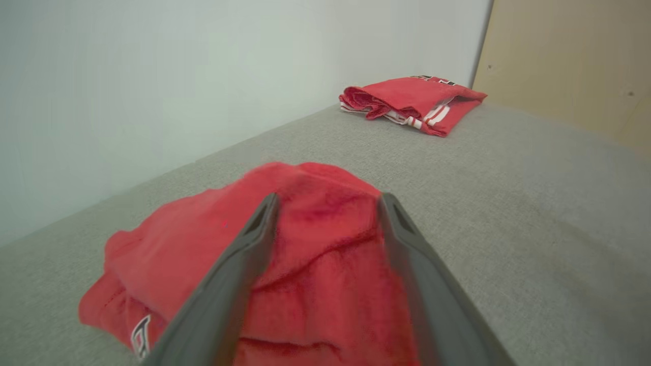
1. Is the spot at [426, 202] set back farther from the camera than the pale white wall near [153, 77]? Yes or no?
No
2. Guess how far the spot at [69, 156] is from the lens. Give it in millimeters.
Approximately 359 millimeters
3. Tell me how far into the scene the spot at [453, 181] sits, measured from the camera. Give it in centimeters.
Approximately 25.4 centimeters
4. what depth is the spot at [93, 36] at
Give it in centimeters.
Approximately 32.4 centimeters
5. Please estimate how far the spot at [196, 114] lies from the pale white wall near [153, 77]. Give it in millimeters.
Approximately 87 millimeters
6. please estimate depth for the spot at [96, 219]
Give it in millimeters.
Approximately 229 millimeters
